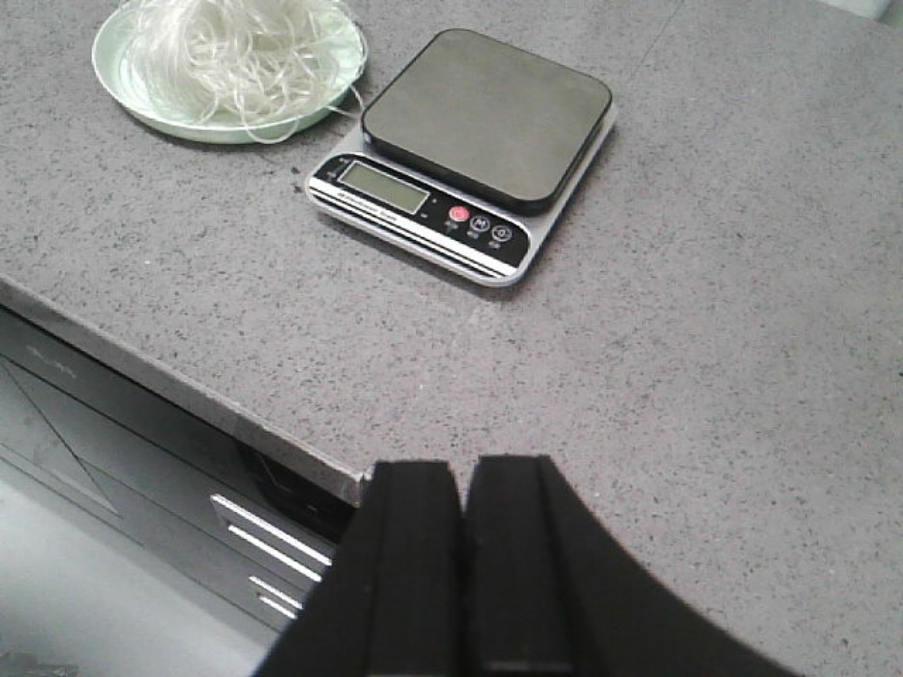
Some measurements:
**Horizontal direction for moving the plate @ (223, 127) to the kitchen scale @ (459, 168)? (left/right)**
right

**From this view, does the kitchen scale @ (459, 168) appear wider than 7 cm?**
Yes

